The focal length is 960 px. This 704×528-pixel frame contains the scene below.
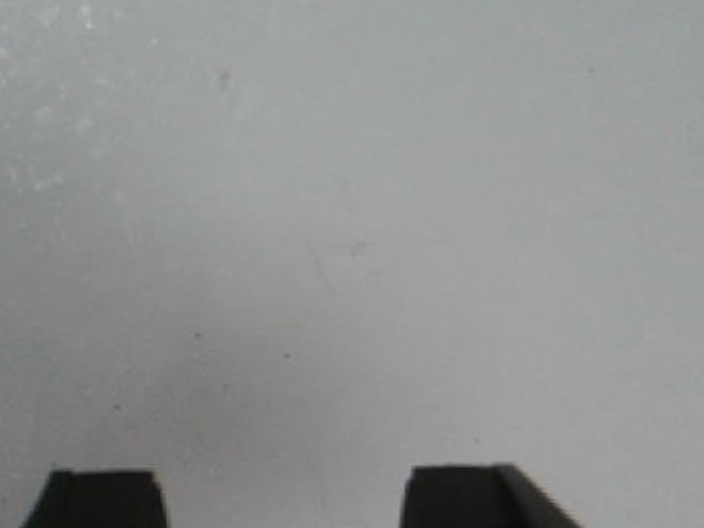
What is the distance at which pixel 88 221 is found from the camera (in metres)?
0.260

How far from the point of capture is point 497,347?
27.2 centimetres

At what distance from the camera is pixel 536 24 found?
29.7cm

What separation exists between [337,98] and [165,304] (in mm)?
78

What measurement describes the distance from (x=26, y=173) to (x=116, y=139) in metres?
0.026

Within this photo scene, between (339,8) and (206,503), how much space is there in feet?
0.483

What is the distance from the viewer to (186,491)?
0.817 feet

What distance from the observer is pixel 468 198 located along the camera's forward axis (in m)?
0.280

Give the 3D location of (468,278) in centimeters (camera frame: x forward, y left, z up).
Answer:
(27.5, -3.2, -0.4)

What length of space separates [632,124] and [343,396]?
0.119m

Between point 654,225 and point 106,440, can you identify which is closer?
point 106,440

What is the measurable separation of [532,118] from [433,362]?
0.259 ft

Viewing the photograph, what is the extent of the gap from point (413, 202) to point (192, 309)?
0.070m

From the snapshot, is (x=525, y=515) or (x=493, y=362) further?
(x=493, y=362)

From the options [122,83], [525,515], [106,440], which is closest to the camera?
[525,515]

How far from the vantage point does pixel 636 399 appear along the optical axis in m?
0.276

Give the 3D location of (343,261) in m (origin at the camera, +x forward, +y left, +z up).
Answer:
(0.270, 0.003, 0.001)

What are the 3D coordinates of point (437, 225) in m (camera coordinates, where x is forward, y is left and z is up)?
(0.277, -0.024, 0.011)

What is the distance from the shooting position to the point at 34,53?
0.879ft

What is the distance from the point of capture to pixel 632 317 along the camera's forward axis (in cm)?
28.1

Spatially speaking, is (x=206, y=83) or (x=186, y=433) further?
(x=206, y=83)

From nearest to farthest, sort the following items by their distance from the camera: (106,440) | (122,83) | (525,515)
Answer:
(525,515)
(106,440)
(122,83)

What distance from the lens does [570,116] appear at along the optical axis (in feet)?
0.957
